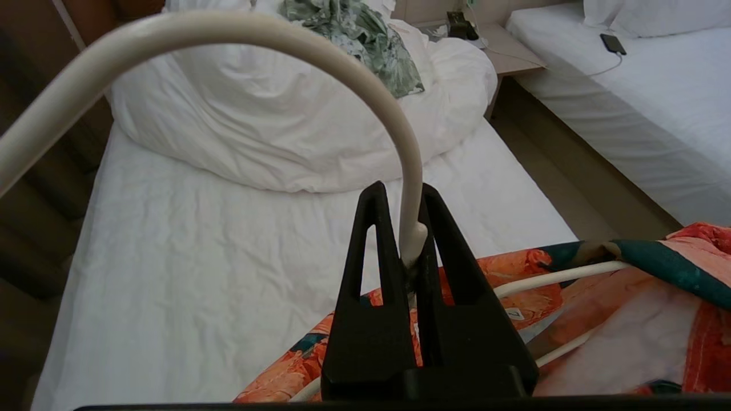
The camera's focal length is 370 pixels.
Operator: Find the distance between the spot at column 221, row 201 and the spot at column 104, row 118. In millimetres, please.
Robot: Approx. 1215 mm.
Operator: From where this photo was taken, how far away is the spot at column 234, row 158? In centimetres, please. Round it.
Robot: Approx. 97 cm.
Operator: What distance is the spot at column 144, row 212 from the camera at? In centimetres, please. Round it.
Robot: Approx. 94 cm.
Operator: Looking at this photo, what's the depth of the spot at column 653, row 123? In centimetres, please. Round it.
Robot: Approx. 127 cm.
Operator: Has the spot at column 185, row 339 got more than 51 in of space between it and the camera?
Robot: No.
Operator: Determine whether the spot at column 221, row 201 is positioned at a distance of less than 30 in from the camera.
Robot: No.
